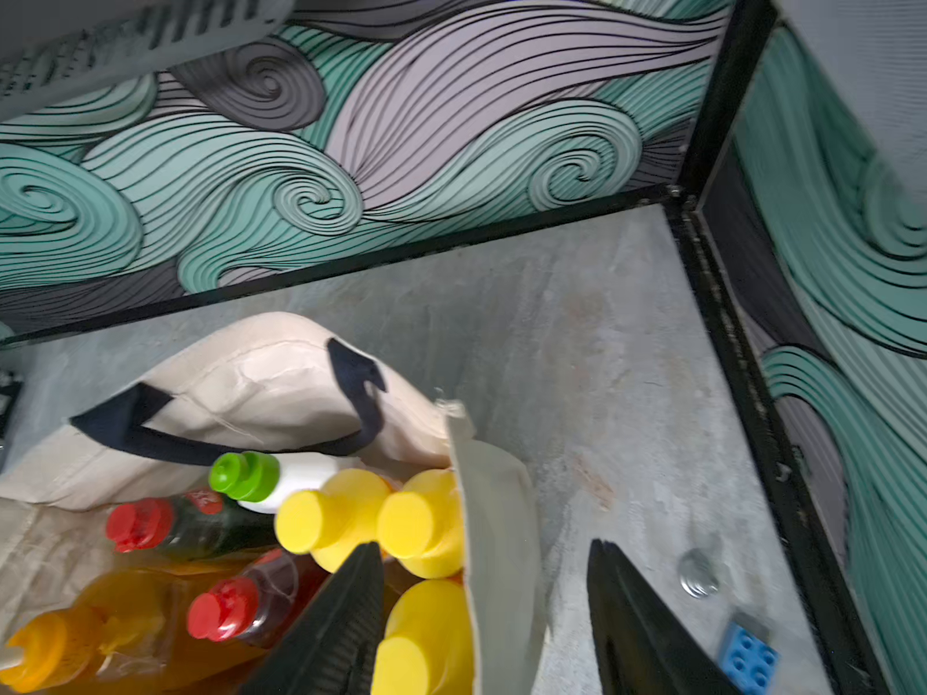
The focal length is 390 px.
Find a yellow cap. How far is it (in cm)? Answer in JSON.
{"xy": [423, 512], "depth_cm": 18.2}
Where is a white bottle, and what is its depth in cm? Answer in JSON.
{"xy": [256, 479], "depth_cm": 24.4}
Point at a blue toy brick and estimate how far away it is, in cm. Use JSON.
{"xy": [747, 659], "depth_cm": 31.0}
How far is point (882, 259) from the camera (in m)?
0.27
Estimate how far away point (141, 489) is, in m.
0.31
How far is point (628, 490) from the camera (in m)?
0.39
